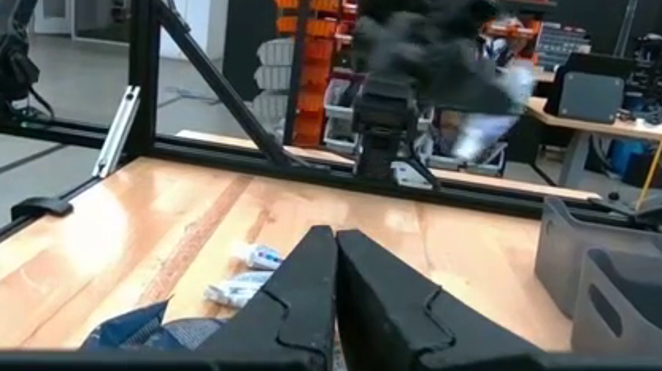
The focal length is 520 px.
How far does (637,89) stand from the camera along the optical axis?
8.282ft

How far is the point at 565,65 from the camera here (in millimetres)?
2102

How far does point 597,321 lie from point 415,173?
384mm

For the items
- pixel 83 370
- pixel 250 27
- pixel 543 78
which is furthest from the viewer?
pixel 250 27

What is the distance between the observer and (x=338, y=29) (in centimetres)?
239.8

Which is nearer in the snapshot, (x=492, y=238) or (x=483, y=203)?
(x=492, y=238)

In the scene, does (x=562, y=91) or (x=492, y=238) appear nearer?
(x=492, y=238)

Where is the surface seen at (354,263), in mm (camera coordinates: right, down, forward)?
(4, 13, 85)

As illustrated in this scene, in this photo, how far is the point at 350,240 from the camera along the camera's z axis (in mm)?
96

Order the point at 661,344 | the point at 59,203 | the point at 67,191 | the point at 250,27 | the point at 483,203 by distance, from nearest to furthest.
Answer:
the point at 661,344 < the point at 59,203 < the point at 67,191 < the point at 483,203 < the point at 250,27

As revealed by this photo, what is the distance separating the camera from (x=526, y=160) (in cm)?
356.7

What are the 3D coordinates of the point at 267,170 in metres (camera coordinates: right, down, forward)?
(-0.094, -0.022, 0.744)

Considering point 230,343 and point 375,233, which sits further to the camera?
point 375,233

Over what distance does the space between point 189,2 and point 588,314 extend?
4.537 metres

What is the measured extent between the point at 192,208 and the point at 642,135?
205.7 cm

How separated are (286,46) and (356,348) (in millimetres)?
2673

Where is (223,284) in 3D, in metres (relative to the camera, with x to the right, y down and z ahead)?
(-0.094, 0.086, 0.442)

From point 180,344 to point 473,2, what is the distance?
0.385 meters

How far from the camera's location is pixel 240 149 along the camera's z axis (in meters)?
0.777

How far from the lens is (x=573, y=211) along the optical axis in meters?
0.745

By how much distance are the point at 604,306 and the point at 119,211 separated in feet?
1.551

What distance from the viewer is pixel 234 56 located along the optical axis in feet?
11.801

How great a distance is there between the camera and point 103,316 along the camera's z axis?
0.389m
